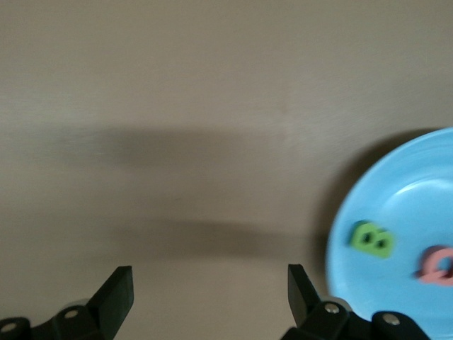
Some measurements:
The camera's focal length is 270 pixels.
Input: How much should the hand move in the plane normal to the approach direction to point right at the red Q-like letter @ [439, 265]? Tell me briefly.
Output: The gripper should go 7.2 inches right and 0.9 inches down.
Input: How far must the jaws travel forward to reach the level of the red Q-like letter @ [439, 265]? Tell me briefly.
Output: 2.1 inches or so.
